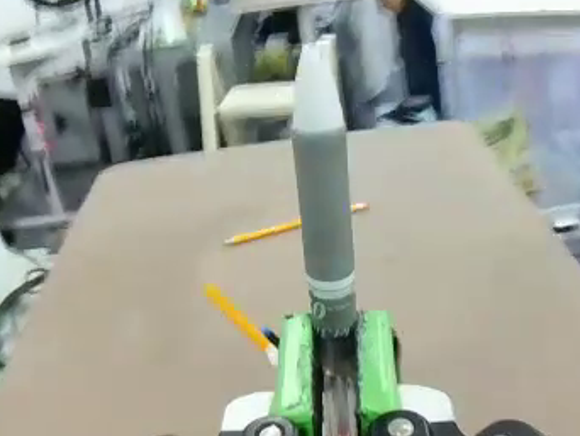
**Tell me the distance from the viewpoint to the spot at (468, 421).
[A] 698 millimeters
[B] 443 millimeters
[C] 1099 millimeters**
B

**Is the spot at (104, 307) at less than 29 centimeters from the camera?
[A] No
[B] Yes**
A

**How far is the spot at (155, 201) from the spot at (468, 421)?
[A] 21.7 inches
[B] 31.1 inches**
A

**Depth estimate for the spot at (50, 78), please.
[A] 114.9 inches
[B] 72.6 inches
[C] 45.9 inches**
A

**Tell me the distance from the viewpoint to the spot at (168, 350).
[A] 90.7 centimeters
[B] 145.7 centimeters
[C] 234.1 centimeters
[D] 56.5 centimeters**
D

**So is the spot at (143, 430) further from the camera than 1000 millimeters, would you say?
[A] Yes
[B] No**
B

